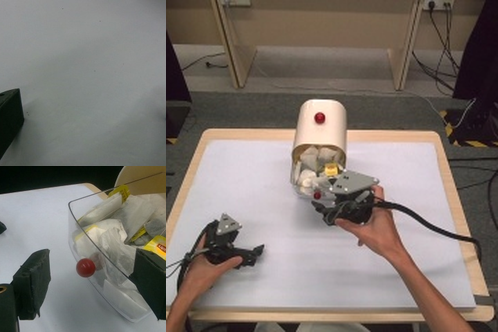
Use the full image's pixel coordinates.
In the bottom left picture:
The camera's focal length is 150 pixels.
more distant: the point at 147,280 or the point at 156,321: The point at 156,321.
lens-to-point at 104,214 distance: 18.1 cm.
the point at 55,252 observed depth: 30.5 cm.
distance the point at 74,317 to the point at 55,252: 13.1 cm.
